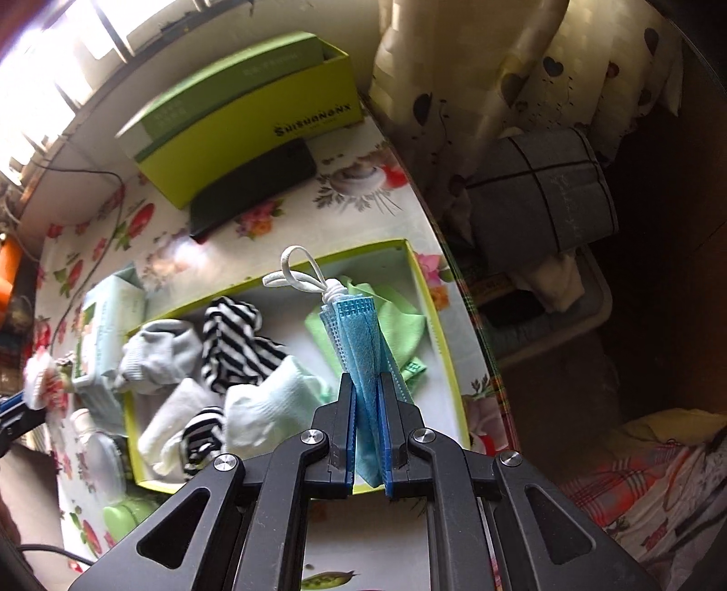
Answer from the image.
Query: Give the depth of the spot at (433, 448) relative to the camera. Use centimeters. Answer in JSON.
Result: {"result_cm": 7.2}
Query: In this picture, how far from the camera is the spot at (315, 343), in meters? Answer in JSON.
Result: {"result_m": 0.203}
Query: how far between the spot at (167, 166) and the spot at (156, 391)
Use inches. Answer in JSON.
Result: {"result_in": 9.9}
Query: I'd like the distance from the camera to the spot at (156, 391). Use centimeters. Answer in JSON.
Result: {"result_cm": 19.0}
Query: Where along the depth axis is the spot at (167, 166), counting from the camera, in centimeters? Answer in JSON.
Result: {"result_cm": 23.9}
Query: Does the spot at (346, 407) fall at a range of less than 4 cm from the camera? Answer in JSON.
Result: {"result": false}
